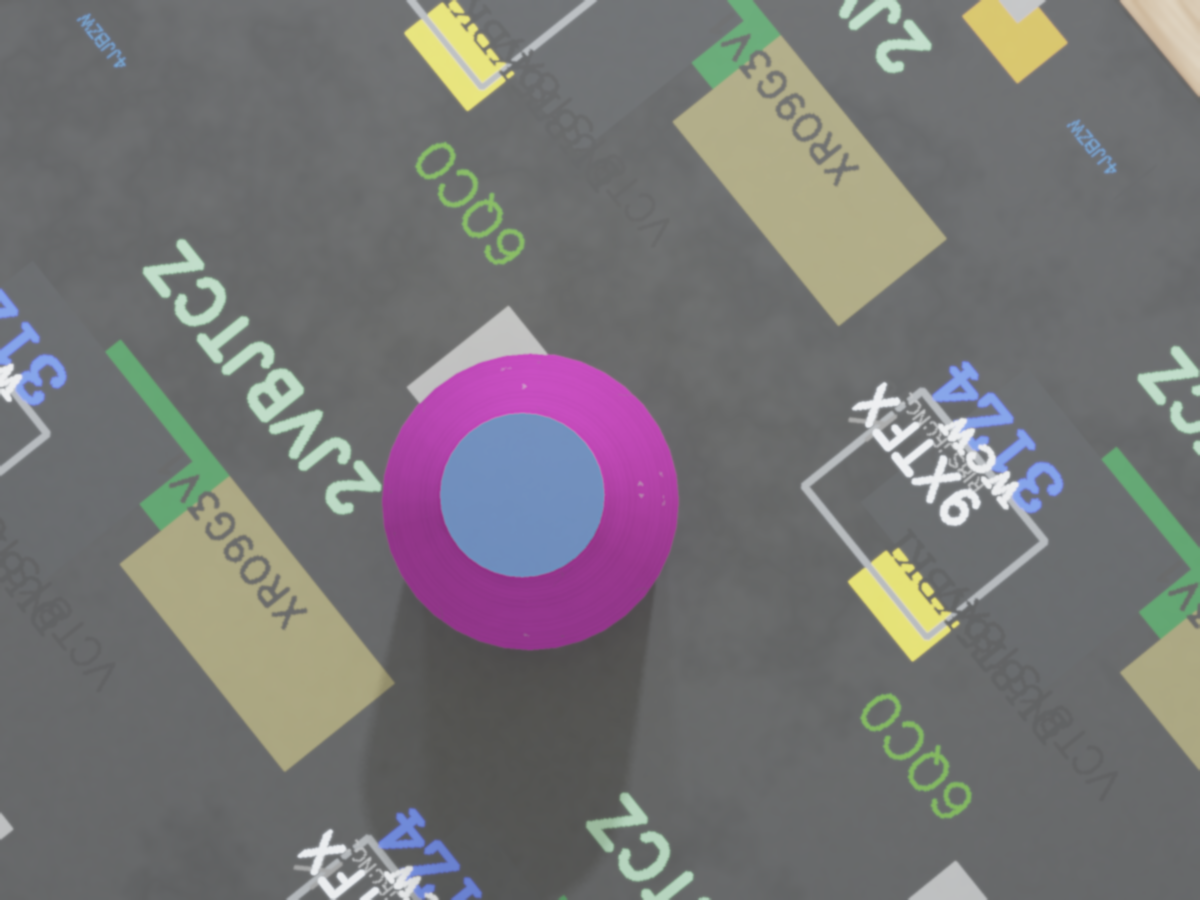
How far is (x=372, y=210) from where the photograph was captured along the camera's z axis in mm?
589

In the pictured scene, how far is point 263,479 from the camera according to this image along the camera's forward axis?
0.586m

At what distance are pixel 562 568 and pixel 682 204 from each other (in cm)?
16.6

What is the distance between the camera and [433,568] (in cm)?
46.3

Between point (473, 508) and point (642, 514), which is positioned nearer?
point (473, 508)

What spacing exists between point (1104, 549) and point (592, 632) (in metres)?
0.169

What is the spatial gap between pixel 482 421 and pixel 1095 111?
21.6 cm

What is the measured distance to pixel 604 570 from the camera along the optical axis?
459 mm

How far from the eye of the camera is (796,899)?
58.1 cm

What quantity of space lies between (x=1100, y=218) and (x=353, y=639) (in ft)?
0.705

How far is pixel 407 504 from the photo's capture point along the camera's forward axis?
0.466 meters

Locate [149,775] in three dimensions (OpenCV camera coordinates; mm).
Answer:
(-112, 81, 582)

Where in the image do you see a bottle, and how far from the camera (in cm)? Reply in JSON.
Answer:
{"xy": [530, 501], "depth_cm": 42.9}

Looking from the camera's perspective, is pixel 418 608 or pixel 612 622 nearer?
pixel 612 622

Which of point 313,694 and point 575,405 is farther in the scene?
point 313,694

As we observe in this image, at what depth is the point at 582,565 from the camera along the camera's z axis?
17.80 inches

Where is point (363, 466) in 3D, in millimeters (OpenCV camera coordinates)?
(-59, 4, 586)

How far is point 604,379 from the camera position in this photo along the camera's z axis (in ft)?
1.560
